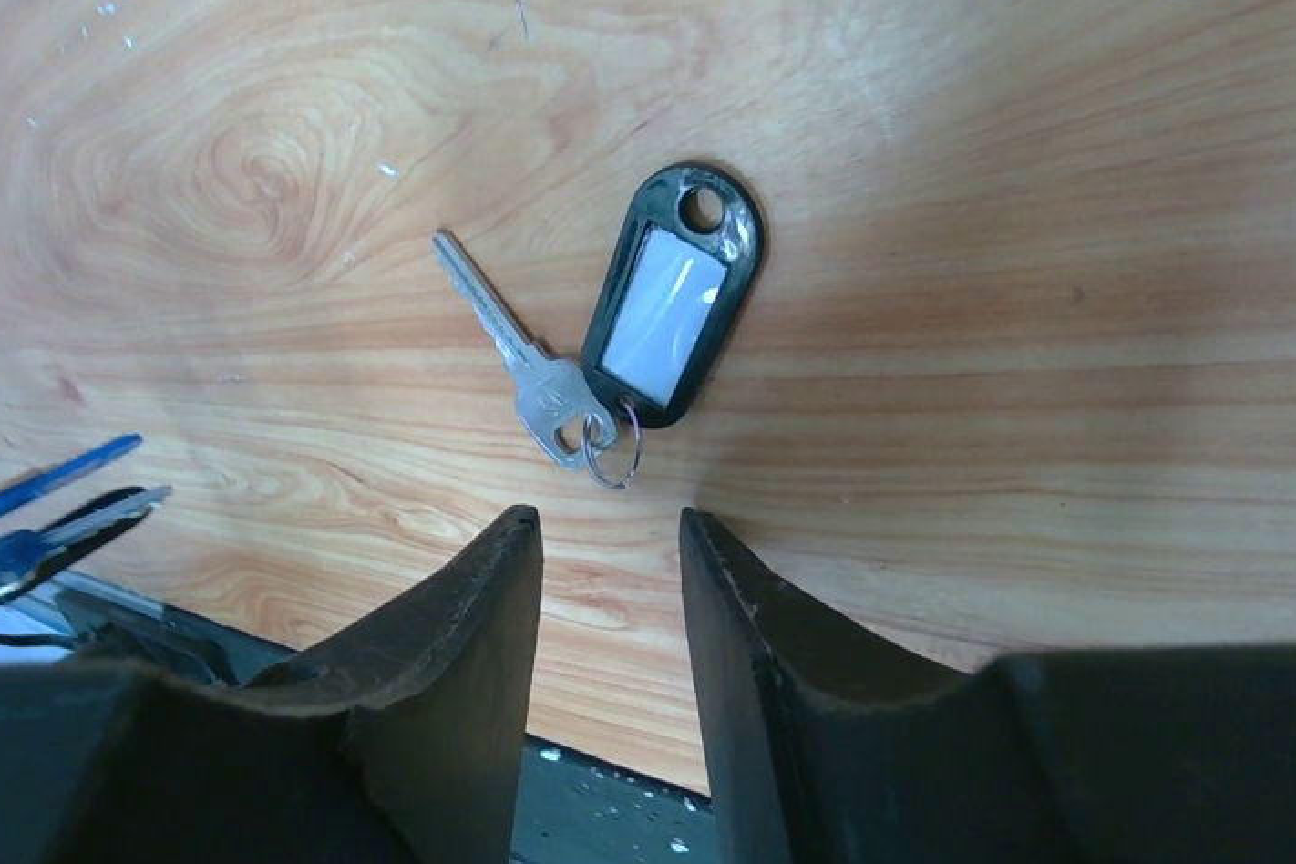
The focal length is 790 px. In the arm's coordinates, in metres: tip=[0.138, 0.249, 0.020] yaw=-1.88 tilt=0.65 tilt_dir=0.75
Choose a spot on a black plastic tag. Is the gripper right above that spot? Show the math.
Black plastic tag: pixel (671, 303)
Spot straight below the gripper: (625, 490)
Offset right in the image ≈ 0.011 m
Offset up in the image ≈ 0.044 m
Image right, in the arm's axes = (cos(yaw), sin(yaw)) = (cos(-1.88), sin(-1.88)) = (-0.304, -0.953)
Image up, in the arm's axes = (-sin(yaw), cos(yaw)) = (0.953, -0.304)
Move = offset right × image right + offset up × image up = 0.011 × (-0.304, -0.953) + 0.044 × (0.953, -0.304) = (0.039, -0.024) m
Target = tip + move = (0.138, 0.249) + (0.039, -0.024) = (0.177, 0.225) m
Distance to move = √(0.039² + (-0.024)²) = 0.046 m
Lined up (within 0.02 m)? 0.046 ≥ 0.02, so no
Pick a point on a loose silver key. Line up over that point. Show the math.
Loose silver key: pixel (502, 345)
Spot straight below the gripper: (625, 490)
Offset right in the image ≈ -0.027 m
Offset up in the image ≈ 0.027 m
Image right, in the arm's axes = (cos(yaw), sin(yaw)) = (cos(-1.88), sin(-1.88)) = (-0.304, -0.953)
Image up, in the arm's axes = (-sin(yaw), cos(yaw)) = (0.953, -0.304)
Move = offset right × image right + offset up × image up = -0.027 × (-0.304, -0.953) + 0.027 × (0.953, -0.304) = (0.034, 0.018) m
Target = tip + move = (0.138, 0.249) + (0.034, 0.018) = (0.172, 0.267) m
Distance to move = √(0.034² + 0.018²) = 0.038 m
Lined up already (within 0.02 m)? 0.038 ≥ 0.02, so no
